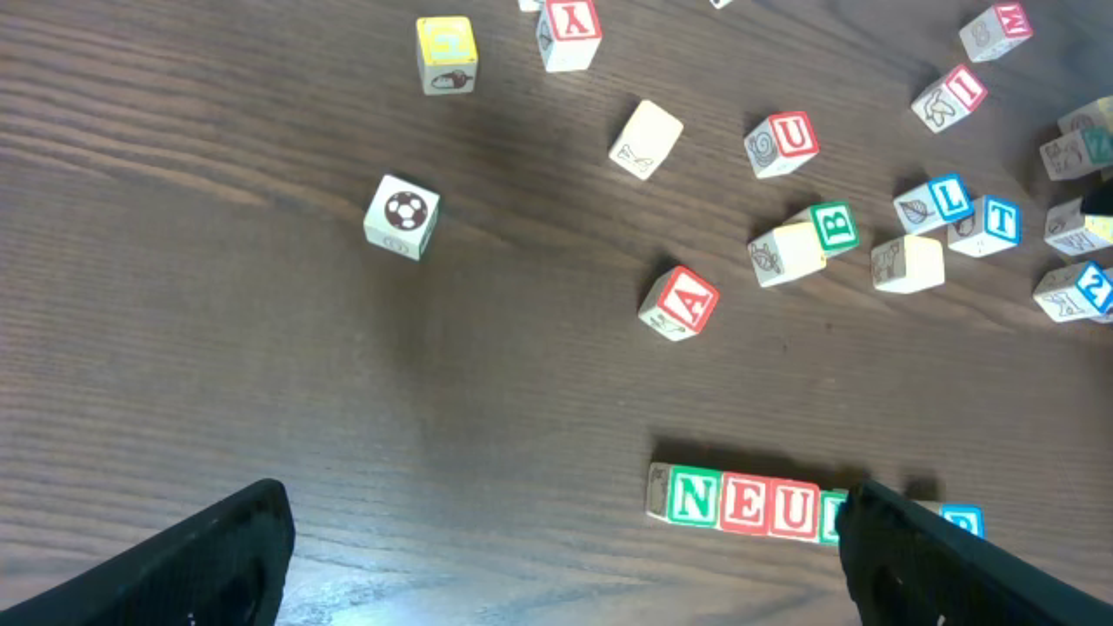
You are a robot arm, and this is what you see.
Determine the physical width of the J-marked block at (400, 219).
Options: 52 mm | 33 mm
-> 33 mm
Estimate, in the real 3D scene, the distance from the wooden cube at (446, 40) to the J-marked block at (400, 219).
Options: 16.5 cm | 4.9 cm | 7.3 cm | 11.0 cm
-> 11.0 cm
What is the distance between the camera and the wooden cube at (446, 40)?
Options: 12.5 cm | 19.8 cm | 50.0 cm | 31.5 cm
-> 31.5 cm
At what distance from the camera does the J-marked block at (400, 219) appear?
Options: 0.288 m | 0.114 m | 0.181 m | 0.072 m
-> 0.288 m
